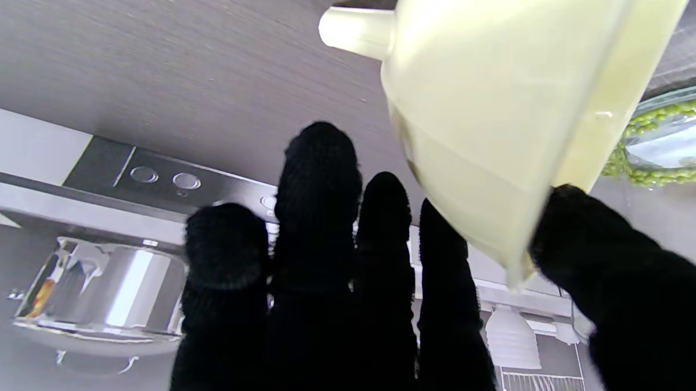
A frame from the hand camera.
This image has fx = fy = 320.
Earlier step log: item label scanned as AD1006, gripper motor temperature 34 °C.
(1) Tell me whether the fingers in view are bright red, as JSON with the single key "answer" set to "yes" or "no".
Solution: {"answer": "no"}
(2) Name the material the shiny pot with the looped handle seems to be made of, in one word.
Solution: Metal
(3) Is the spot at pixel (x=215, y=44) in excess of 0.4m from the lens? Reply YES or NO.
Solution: NO
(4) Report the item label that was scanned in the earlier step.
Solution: AD1006
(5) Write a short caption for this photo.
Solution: Black fingers holding a pale yellow funnel-shaped object
